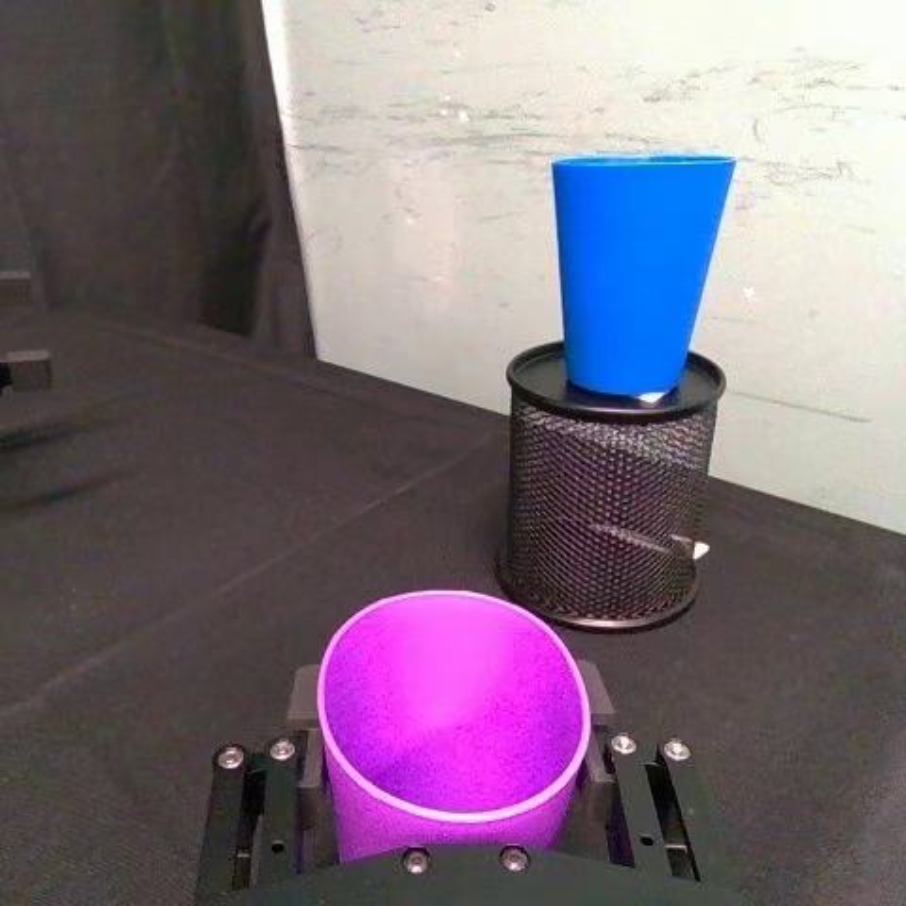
Compared to 80 millimeters, is the tall blue cup at (x=638, y=218) wider? True or false?
False
Please identify which of the purple cup at (x=453, y=706) and the tall blue cup at (x=638, y=218) is nearest the camera.
The purple cup
What's the 3D distance the tall blue cup at (x=638, y=218) to the purple cup at (x=453, y=706)? (in mm)
169 millimeters
